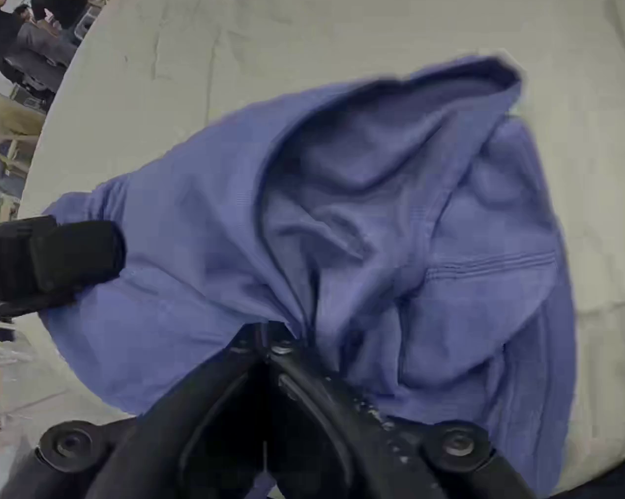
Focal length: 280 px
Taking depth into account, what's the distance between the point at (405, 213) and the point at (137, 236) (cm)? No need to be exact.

About 15 centimetres apart.

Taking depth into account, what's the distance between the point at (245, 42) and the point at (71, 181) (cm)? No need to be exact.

About 30 centimetres apart.

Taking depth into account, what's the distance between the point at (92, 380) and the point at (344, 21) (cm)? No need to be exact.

About 29 centimetres apart.

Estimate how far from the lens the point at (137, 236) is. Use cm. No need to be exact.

Roughly 15 centimetres from the viewpoint.

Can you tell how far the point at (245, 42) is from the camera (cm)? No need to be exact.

Around 17 centimetres.

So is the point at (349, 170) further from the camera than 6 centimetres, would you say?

yep

